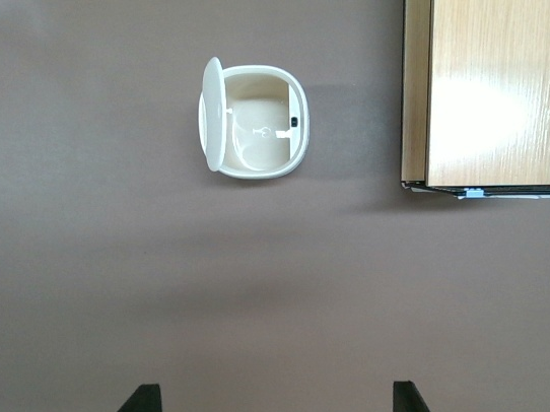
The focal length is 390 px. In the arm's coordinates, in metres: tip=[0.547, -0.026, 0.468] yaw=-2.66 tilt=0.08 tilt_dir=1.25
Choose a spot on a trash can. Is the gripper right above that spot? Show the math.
Trash can: pixel (266, 133)
Spot straight below the gripper: (317, 224)
Error right in the image ≈ -0.061 m
Error up in the image ≈ 0.131 m
Image right, in the arm's axes = (cos(yaw), sin(yaw)) = (cos(-2.66), sin(-2.66)) = (-0.886, -0.463)
Image up, in the arm's axes = (-sin(yaw), cos(yaw)) = (0.463, -0.886)
Move = error right · image right + error up · image up = -0.061 · (-0.886, -0.463) + 0.131 · (0.463, -0.886) = (0.115, -0.088) m
Target = tip + move = (0.547, -0.026) + (0.115, -0.088) = (0.662, -0.114) m
Distance to move = √(0.115² + (-0.088)²) = 0.145 m
Lined up (within 0.02 m)? 0.145 ≥ 0.02, so no
